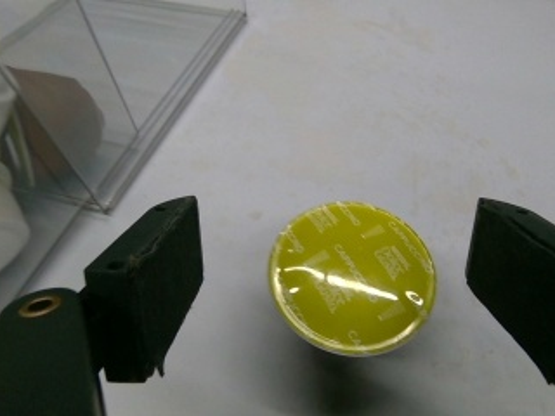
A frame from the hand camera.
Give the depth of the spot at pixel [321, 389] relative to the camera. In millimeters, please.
133 mm.
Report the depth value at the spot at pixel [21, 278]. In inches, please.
6.4 in.
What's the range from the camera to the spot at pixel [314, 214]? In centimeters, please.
13.3 cm.
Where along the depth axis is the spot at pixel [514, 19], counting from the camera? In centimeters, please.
27.7 cm.
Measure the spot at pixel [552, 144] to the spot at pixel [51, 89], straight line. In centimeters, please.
24.3 cm.
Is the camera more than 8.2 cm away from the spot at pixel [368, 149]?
Yes.
